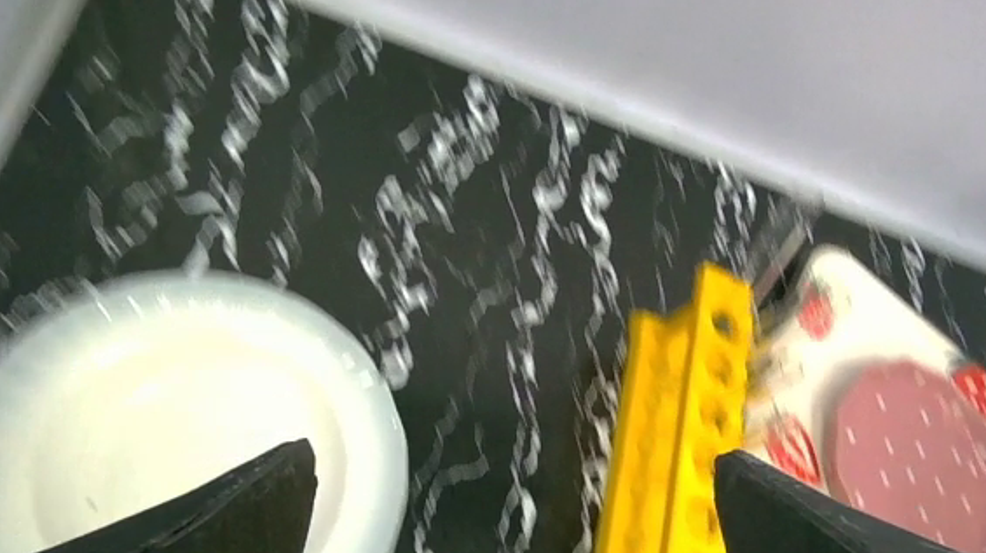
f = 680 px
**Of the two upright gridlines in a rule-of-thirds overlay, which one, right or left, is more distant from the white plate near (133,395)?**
Right.

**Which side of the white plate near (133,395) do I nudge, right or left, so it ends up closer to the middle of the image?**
Left.

